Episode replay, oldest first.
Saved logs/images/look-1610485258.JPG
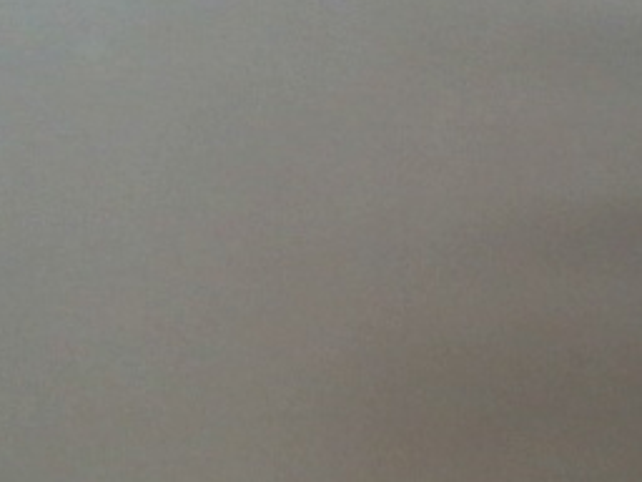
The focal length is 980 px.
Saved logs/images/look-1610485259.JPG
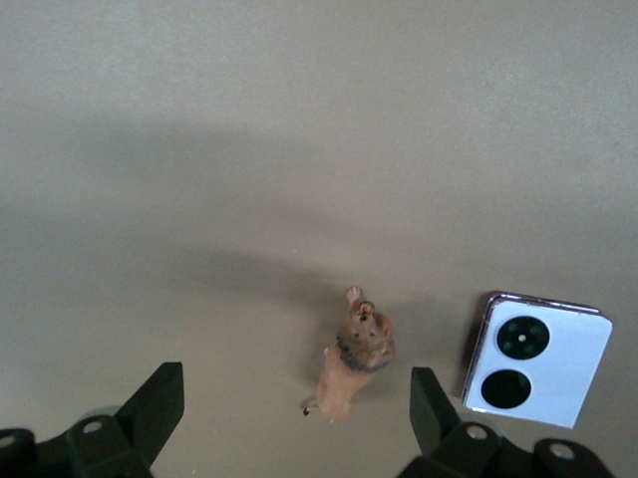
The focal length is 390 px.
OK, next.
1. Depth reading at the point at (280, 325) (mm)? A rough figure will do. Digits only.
283
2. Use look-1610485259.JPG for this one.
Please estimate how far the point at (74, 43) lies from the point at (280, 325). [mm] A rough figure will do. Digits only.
232
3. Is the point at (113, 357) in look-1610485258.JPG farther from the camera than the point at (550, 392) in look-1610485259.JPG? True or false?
True.
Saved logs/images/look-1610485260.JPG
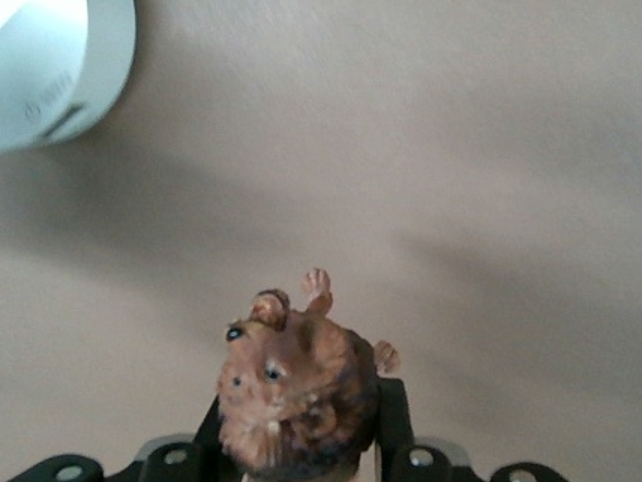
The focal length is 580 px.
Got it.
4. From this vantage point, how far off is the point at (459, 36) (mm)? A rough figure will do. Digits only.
228
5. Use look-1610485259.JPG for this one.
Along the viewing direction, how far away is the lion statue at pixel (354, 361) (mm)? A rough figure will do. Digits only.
207
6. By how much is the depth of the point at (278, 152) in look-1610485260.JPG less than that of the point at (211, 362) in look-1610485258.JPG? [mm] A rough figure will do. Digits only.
324
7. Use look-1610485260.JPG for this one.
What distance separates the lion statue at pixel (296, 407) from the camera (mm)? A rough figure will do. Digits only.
110
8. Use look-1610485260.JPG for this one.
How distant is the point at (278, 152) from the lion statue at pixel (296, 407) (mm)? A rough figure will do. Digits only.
165
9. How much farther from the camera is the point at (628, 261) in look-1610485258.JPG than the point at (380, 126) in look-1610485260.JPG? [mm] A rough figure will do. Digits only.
311
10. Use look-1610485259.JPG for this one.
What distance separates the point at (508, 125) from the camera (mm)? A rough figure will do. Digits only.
225
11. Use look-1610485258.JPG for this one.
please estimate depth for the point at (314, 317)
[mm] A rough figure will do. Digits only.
572
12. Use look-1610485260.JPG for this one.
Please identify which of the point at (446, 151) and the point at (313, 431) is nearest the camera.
point at (313, 431)
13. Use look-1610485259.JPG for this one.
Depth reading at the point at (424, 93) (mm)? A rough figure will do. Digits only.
226
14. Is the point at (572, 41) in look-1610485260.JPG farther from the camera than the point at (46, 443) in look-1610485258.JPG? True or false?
False.
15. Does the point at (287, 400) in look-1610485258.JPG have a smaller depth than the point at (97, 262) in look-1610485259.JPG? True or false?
False.
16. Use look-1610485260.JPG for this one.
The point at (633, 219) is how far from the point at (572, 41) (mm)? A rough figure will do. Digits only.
78
